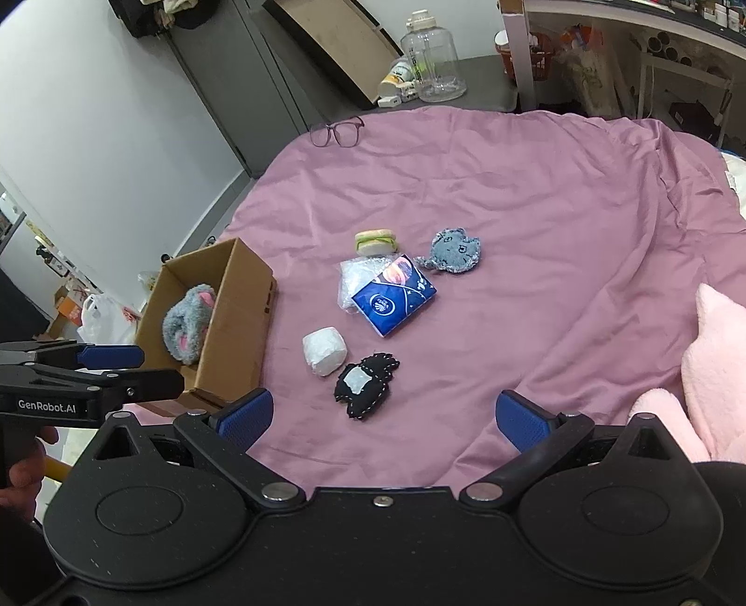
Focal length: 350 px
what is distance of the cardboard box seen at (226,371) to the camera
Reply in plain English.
Maybe 33.3cm.
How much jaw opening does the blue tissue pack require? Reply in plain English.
Around 7.0cm, I'd say.
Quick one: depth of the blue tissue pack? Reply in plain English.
Roughly 35.0cm from the viewpoint.
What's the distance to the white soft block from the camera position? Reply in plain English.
That's 34.5cm.
